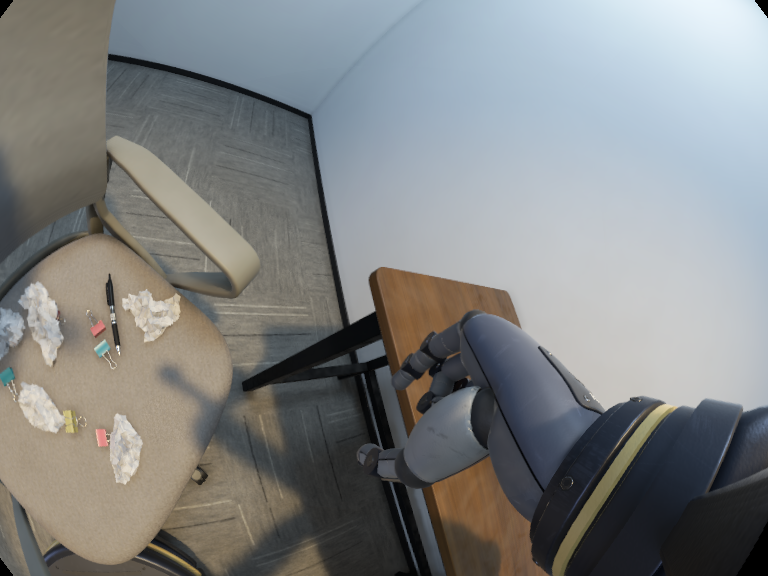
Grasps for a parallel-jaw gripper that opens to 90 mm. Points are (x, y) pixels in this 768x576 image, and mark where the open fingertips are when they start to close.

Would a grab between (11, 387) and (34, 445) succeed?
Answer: No

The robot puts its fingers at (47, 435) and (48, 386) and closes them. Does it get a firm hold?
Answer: Yes

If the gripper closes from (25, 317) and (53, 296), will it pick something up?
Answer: Yes

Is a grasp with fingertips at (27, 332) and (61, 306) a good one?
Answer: Yes

